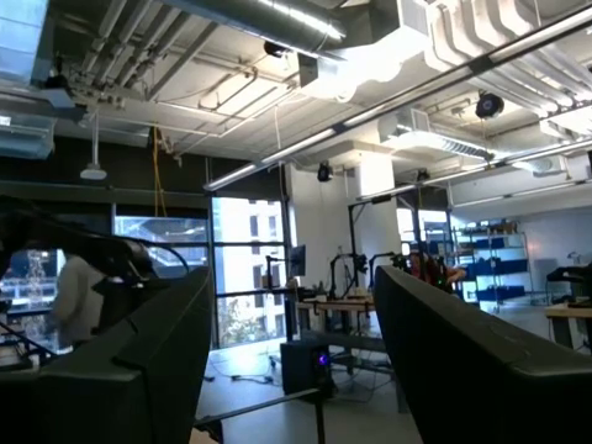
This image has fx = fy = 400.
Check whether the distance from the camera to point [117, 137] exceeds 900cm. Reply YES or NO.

NO

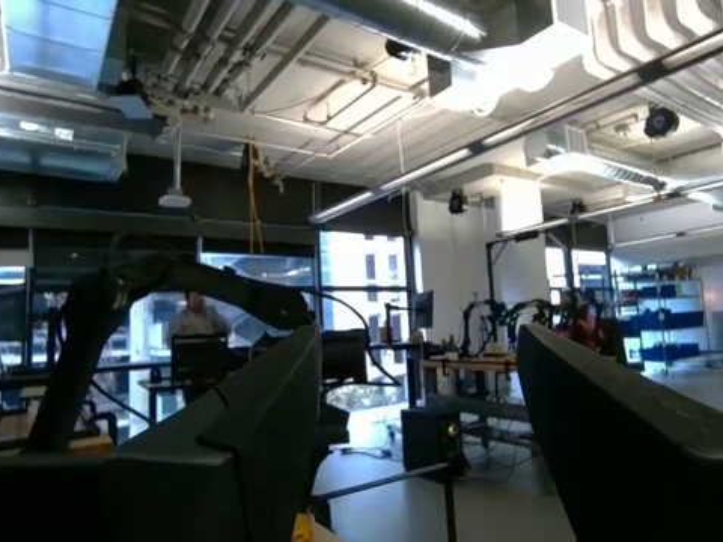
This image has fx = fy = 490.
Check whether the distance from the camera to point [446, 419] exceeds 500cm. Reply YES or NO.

NO

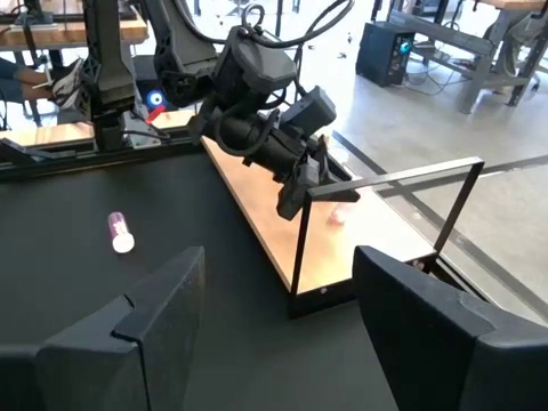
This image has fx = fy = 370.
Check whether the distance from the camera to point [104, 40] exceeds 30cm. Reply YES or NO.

YES

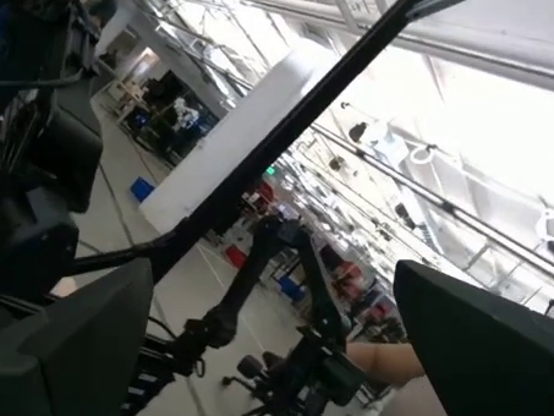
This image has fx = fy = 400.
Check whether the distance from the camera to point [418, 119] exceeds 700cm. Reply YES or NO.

NO

